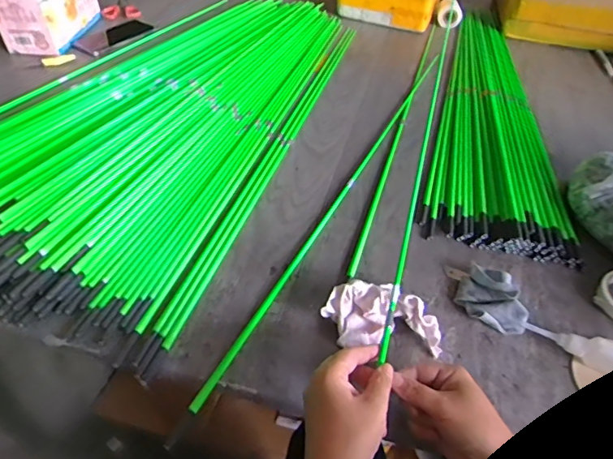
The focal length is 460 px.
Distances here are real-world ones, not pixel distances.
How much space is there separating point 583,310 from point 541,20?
2.279 ft

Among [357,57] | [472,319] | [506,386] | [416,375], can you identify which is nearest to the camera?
[416,375]

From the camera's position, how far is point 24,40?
0.898m

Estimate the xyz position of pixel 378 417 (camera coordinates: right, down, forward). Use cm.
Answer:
(5.5, 14.3, 34.9)

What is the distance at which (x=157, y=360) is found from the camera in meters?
0.484

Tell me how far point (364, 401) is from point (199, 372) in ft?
0.644

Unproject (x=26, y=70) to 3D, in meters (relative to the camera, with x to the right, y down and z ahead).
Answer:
(-0.512, -0.290, 0.876)

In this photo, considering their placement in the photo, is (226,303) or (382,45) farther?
(382,45)

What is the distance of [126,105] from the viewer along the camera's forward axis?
0.800m

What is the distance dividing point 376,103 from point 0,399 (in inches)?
33.81

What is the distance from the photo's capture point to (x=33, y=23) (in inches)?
34.40

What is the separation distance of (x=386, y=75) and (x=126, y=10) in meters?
0.601

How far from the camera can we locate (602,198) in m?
0.594

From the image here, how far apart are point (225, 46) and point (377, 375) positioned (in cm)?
73.9

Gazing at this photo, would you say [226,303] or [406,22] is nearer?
[226,303]

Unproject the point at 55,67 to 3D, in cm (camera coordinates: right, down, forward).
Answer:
(-46.7, -30.2, 89.0)

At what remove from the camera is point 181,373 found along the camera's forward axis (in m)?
0.476

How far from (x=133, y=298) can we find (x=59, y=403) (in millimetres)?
665

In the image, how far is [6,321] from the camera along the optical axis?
19.94 inches

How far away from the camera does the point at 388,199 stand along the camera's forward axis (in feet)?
2.184

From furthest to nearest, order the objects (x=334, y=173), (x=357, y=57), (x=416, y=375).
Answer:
1. (x=357, y=57)
2. (x=334, y=173)
3. (x=416, y=375)

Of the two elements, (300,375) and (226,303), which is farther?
(226,303)

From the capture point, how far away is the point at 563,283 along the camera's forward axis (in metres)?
0.565
